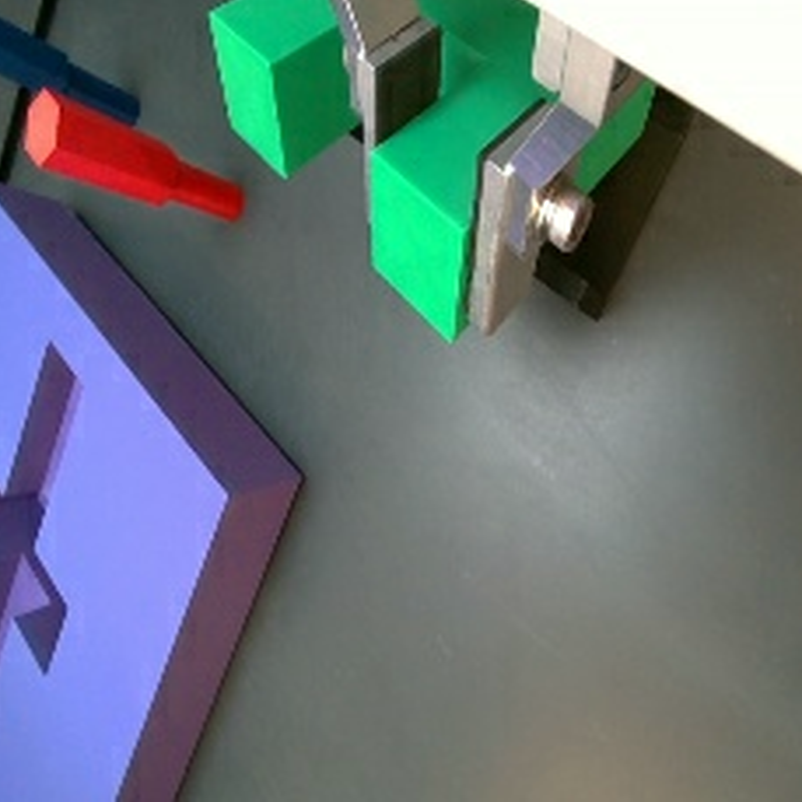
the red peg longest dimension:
95 mm
